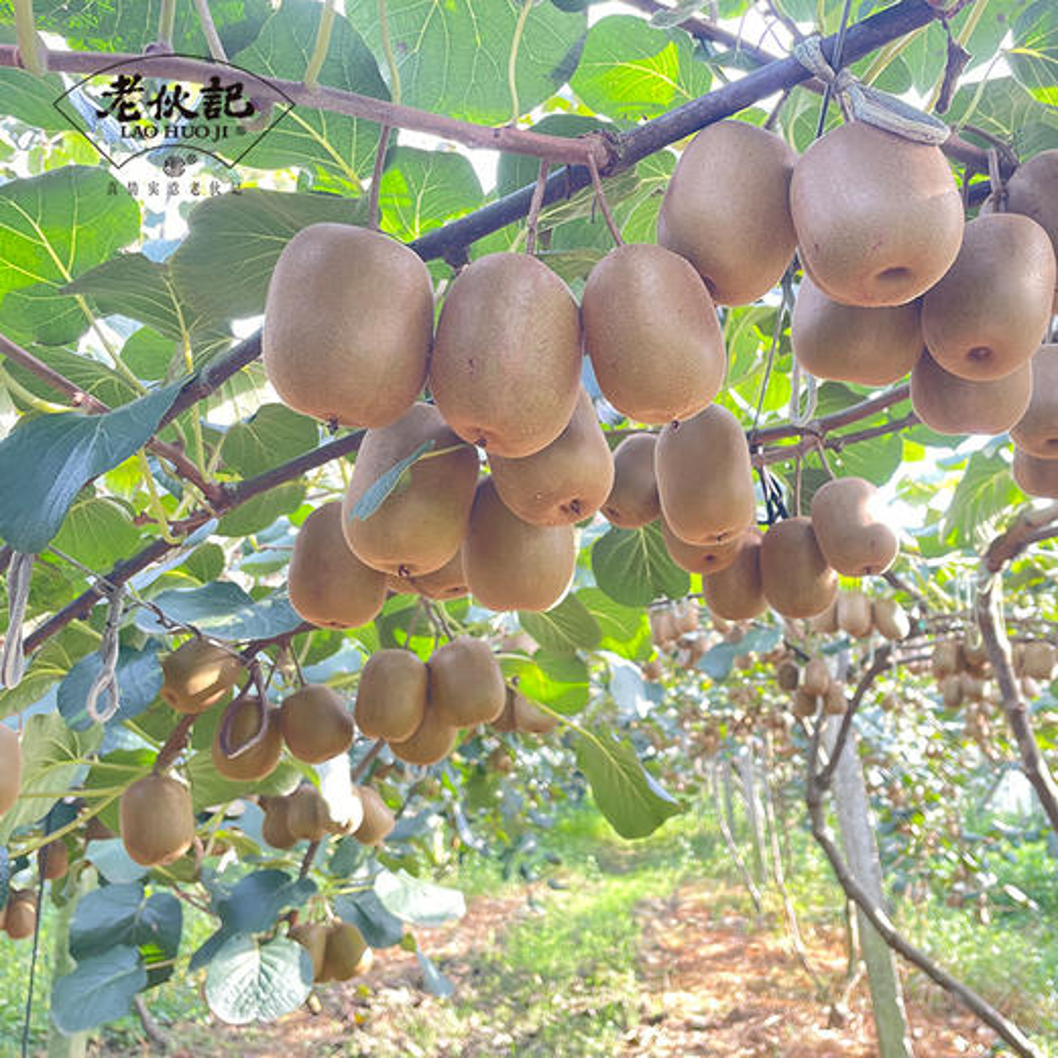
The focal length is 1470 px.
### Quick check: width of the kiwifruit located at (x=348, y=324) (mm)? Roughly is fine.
62 mm.

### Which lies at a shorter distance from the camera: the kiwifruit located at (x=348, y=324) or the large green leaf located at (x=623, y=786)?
The kiwifruit.

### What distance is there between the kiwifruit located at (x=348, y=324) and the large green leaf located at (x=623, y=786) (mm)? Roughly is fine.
574 mm.

